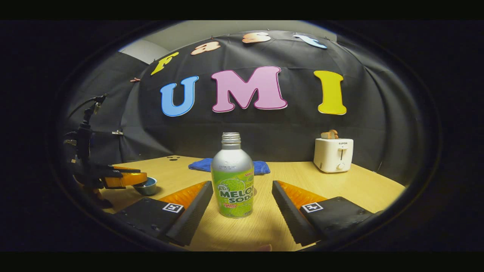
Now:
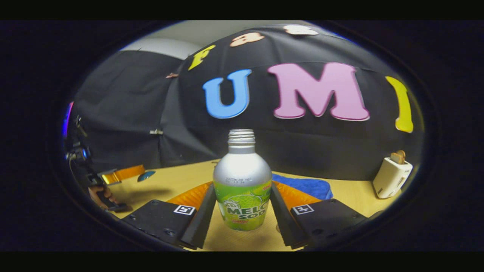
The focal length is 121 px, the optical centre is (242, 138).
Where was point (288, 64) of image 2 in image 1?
[227, 71]
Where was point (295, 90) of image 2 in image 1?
[228, 91]
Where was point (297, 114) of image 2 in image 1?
[229, 108]
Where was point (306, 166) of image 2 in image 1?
hidden
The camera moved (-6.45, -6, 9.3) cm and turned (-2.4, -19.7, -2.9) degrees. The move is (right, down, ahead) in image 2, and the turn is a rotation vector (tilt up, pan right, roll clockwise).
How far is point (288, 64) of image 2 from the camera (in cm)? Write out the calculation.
In image 1: (227, 71)
Lens distortion: too large to triangulate
Depth ≈ 33.8 cm
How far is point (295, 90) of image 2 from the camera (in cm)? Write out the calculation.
In image 1: (228, 91)
Lens distortion: too large to triangulate
Depth ≈ 35.9 cm
